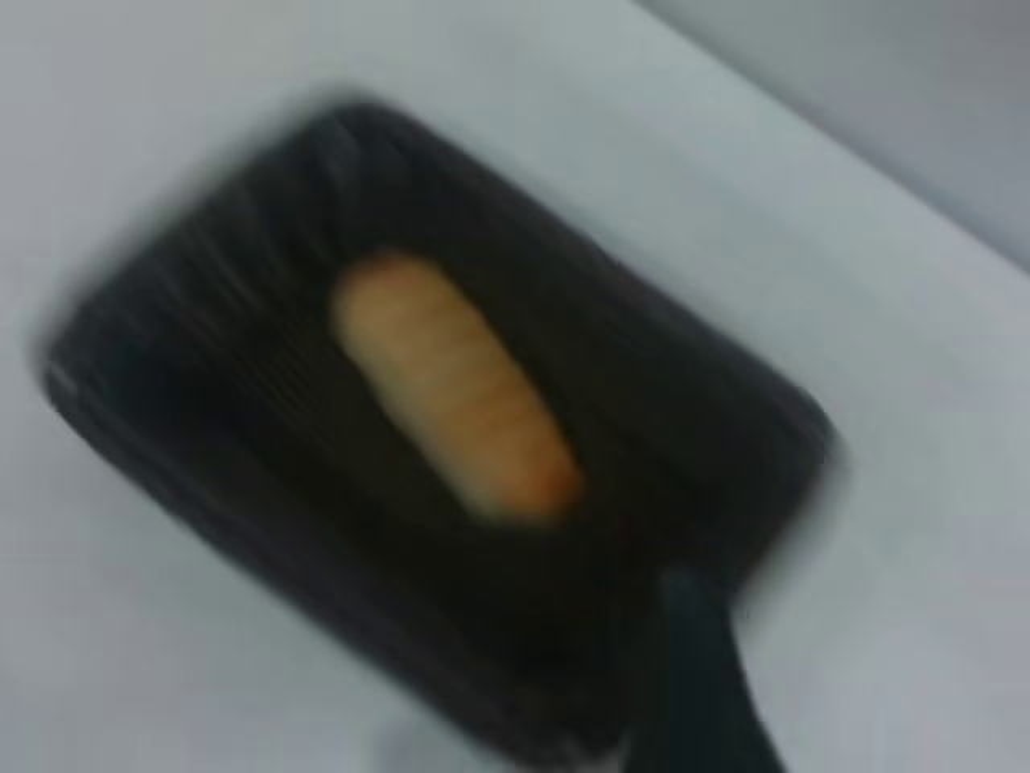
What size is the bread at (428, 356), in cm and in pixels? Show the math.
Physical size ~ 15.5 cm
Edge pixels: (361, 264), (551, 523)
Size in the image = sqrt((551 - 361)**2 + (523 - 264)**2) = 321 px
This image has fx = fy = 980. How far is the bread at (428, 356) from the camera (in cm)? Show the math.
Depth = focal length * physical size / size in the image = 980 * 15.5 / 321 = 47.3 cm
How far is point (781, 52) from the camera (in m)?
0.568
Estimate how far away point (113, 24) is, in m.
0.553
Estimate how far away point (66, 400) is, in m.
0.374
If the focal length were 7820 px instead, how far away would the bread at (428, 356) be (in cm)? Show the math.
Depth = focal length * physical size / size in the image = 7820 * 15.5 / 321 = 377.6 cm
